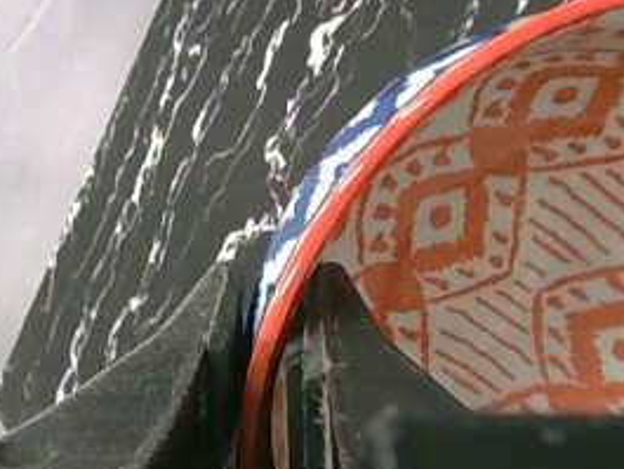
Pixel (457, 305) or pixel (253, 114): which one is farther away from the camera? That would be pixel (253, 114).
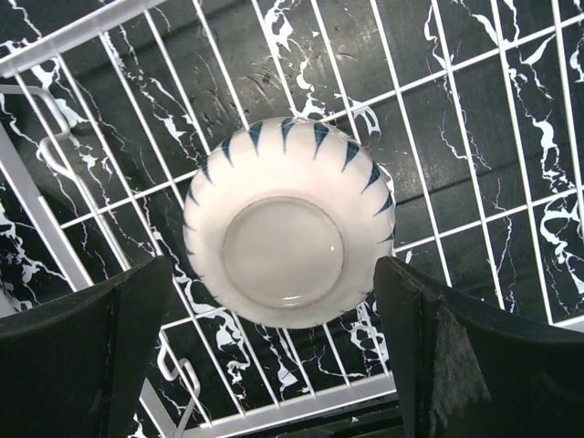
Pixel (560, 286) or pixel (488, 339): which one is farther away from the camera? That would be pixel (560, 286).
